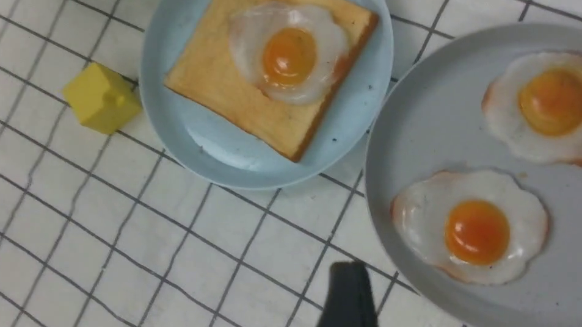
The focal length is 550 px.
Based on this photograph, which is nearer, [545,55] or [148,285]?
[545,55]

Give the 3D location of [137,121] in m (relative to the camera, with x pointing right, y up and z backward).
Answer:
(-0.120, 0.033, -0.432)

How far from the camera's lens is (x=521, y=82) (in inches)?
13.72

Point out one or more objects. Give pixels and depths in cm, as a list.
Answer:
- yellow block (102, 97): 40.4 cm

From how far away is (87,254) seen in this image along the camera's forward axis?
42.4 cm

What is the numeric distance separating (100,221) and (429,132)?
0.254 meters

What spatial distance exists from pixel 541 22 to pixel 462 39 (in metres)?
0.046

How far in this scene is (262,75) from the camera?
0.382m

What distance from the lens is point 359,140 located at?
37.8 cm

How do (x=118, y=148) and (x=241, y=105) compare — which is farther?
(x=118, y=148)

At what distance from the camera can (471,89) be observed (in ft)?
1.185

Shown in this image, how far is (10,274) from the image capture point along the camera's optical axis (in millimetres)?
441

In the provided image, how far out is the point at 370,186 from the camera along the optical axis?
35.6cm

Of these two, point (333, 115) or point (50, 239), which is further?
point (50, 239)

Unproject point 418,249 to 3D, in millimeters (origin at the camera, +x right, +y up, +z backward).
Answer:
(80, -54, -349)

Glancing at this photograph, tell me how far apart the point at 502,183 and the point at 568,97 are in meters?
0.062

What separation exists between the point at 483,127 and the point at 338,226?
11.2cm

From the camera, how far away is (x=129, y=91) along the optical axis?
428 millimetres
